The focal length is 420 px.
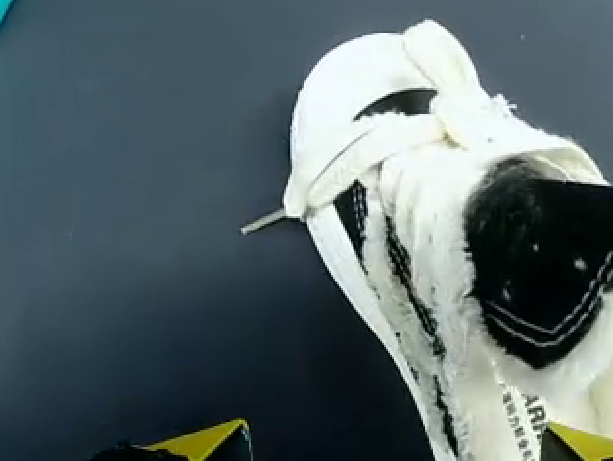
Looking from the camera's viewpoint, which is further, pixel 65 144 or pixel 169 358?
pixel 65 144

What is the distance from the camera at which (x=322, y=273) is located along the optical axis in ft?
0.579

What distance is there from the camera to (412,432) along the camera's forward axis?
0.157m

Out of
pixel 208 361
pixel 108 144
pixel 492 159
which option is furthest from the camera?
pixel 108 144

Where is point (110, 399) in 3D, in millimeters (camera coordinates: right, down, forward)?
(-91, 70, 159)

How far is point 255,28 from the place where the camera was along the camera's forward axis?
218 millimetres

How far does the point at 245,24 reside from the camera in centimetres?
21.9

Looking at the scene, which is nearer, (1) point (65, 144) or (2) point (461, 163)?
(2) point (461, 163)

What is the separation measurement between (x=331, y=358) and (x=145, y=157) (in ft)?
0.425

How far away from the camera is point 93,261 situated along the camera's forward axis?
0.177m

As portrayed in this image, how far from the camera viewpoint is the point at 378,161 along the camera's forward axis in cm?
11.2

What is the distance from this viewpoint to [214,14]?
0.728ft

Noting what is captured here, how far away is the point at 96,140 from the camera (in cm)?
19.6

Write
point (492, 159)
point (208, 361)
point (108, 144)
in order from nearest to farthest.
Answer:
point (492, 159) < point (208, 361) < point (108, 144)

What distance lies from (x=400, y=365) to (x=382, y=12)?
0.199 metres

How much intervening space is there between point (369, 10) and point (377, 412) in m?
0.220

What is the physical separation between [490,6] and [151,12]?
21.9cm

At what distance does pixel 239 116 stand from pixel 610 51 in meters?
0.269

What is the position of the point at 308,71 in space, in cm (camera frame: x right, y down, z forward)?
(-0.2, -8.4, 20.8)

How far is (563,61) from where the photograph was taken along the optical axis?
222mm

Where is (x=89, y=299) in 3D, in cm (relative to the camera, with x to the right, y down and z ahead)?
(-10.3, 2.8, 17.2)

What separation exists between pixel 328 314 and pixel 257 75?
0.417 feet

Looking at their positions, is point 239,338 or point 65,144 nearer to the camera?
point 239,338
